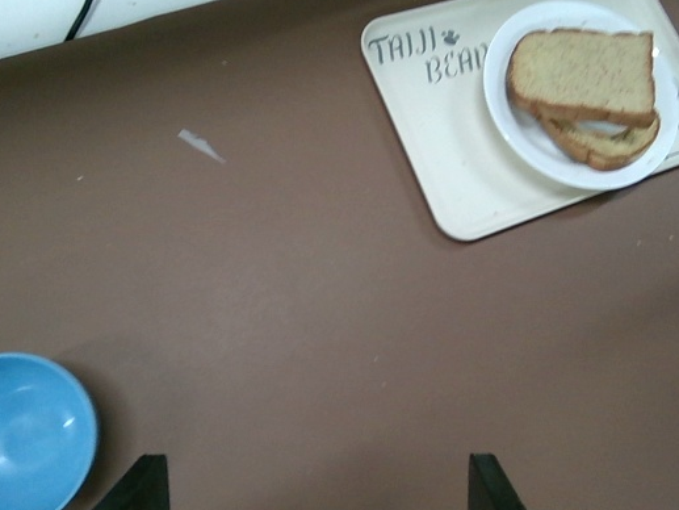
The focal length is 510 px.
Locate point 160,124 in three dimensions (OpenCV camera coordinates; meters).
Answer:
(-0.174, -0.127, 0.503)

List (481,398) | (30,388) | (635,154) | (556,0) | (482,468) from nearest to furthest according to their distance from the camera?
(482,468) < (30,388) < (481,398) < (635,154) < (556,0)

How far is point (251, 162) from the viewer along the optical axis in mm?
503

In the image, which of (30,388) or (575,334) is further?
(575,334)

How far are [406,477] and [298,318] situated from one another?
0.564 feet

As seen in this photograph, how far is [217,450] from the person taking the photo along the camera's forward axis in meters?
0.43

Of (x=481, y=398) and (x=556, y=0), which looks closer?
(x=481, y=398)

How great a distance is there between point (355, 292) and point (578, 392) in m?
0.24

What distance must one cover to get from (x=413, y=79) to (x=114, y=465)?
18.36 inches

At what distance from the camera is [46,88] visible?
498 mm

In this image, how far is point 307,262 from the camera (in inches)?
19.07

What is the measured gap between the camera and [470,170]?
1.731 feet

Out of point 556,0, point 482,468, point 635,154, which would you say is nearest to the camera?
point 482,468

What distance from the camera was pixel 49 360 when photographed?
0.40 metres

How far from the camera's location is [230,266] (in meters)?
0.47

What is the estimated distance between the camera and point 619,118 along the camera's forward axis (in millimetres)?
487

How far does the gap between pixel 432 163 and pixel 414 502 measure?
12.80 inches

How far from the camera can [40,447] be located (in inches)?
16.09

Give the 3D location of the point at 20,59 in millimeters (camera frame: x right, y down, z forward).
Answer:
(-309, -188, 503)

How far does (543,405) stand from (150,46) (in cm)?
52.5

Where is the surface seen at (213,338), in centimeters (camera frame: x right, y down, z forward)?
(-11.3, 7.5, 45.6)

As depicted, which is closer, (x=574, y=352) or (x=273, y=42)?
(x=574, y=352)

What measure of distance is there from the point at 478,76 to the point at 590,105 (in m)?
0.12
